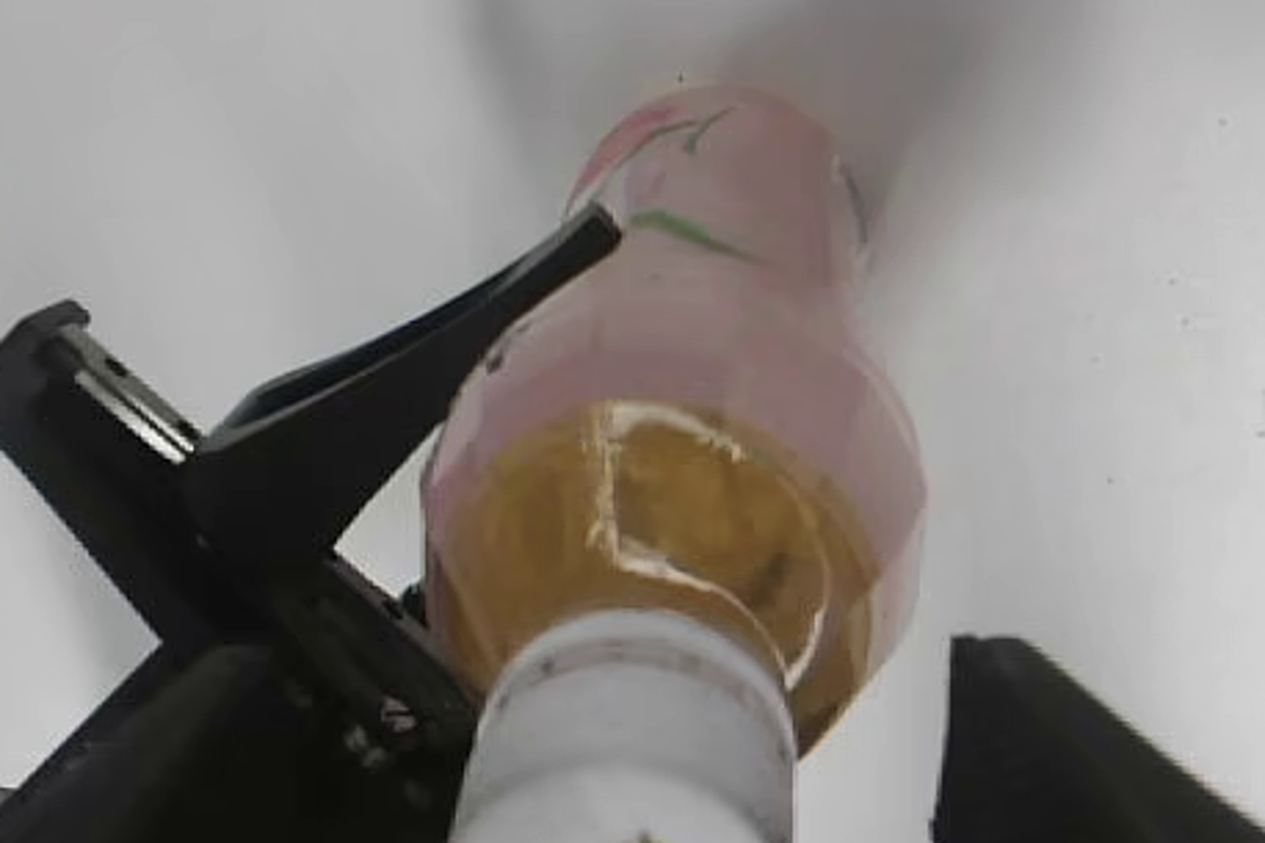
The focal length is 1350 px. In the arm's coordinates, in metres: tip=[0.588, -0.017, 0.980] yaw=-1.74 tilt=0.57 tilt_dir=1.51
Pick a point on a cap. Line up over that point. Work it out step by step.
Cap: pixel (622, 819)
Spot straight below the gripper: (615, 742)
Offset right in the image: about 0.003 m
Offset up in the image: about -0.002 m
Image right, in the arm's axes = (cos(yaw), sin(yaw)) = (cos(-1.74), sin(-1.74)) = (-0.168, -0.986)
Image up, in the arm's axes = (-sin(yaw), cos(yaw)) = (0.986, -0.168)
Move = offset right * image right + offset up * image up = 0.003 * (-0.168, -0.986) + (-0.002) * (0.986, -0.168) = (-0.002, -0.003) m
New position = tip + move = (0.588, -0.017) + (-0.002, -0.003) = (0.586, -0.020) m
Length of the move = sqrt((-0.002)^2 + (-0.003)^2) = 0.004 m
Already lined up (within 0.02 m)? 0.004 < 0.02, so yes
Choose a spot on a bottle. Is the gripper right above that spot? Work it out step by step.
Bottle: pixel (705, 457)
Spot straight below the gripper: (615, 742)
Offset right in the image: about -0.010 m (as if seen from straight overhead; perspective puts the point's pixel right of the landing spot)
Offset up in the image: about 0.010 m
Image right, in the arm's axes = (cos(yaw), sin(yaw)) = (cos(-1.74), sin(-1.74)) = (-0.168, -0.986)
Image up, in the arm's axes = (-sin(yaw), cos(yaw)) = (0.986, -0.168)
Move = offset right * image right + offset up * image up = -0.010 * (-0.168, -0.986) + 0.010 * (0.986, -0.168) = (0.012, 0.008) m
New position = tip + move = (0.588, -0.017) + (0.012, 0.008) = (0.600, -0.009) m
Length of the move = sqrt(0.012^2 + 0.008^2) = 0.014 m
Lined up (within 0.02 m)? 0.014 < 0.02, so yes
